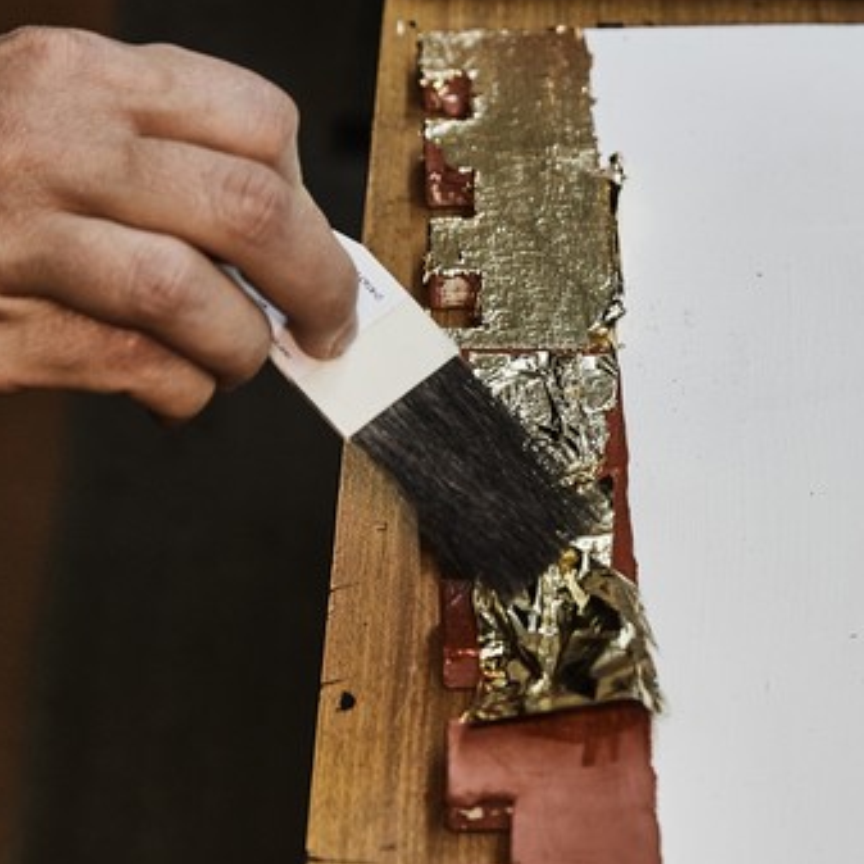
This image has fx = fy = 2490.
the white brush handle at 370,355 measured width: 0.038m
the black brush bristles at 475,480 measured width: 0.034m
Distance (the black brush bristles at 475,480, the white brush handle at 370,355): 0.041m
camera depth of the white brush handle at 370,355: 0.605m
